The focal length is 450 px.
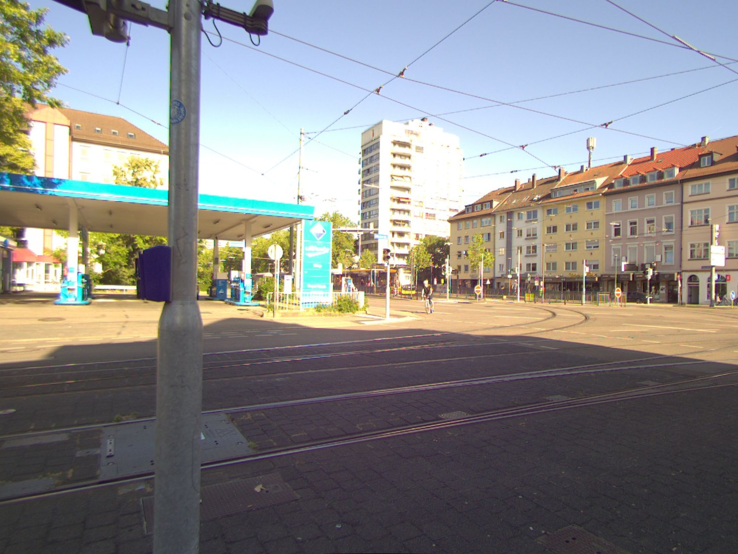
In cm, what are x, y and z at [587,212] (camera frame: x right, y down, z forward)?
(3152, -896, 6483)

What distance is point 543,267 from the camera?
234ft

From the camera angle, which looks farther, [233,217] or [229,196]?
[233,217]

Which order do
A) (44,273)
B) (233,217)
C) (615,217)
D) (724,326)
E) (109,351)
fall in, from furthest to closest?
(615,217) > (44,273) > (233,217) > (724,326) > (109,351)

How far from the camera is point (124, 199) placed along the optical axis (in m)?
20.4

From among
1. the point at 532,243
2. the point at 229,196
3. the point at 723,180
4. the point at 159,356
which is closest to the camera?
the point at 159,356

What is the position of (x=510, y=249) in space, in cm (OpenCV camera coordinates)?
(2424, -453, 7751)

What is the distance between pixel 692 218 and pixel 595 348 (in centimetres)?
5555

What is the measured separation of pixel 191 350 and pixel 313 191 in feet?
75.7

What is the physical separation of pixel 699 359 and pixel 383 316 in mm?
11642

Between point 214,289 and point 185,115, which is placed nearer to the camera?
point 185,115

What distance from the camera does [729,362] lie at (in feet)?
26.5

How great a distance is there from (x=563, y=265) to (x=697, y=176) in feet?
68.3

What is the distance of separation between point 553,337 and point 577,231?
61.3 meters

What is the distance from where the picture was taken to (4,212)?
85.2 ft

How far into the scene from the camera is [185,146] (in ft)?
5.58

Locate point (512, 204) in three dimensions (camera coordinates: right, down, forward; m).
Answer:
(24.24, -11.75, 76.53)

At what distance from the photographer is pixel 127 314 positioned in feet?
54.2

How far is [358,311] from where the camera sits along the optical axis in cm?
1993

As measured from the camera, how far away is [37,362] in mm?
7248

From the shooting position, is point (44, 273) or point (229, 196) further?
point (44, 273)

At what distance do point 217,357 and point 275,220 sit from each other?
19.9 metres

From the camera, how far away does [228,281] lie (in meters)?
27.5
